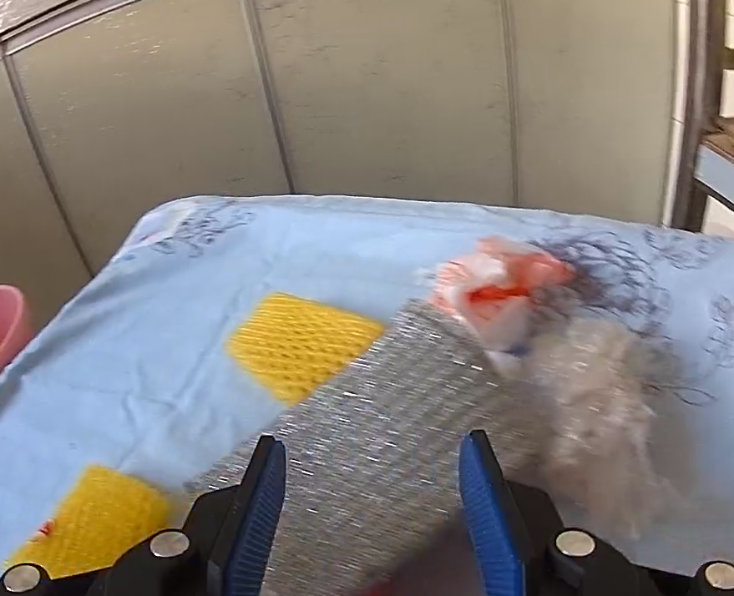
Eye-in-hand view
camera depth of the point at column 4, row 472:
24.0 cm
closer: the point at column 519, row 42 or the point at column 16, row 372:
The point at column 16, row 372
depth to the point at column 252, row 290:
34.6 cm
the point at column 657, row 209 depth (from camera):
102.6 cm
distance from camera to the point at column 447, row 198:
91.6 cm
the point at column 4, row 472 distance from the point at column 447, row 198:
81.9 cm
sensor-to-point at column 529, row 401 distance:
19.3 cm
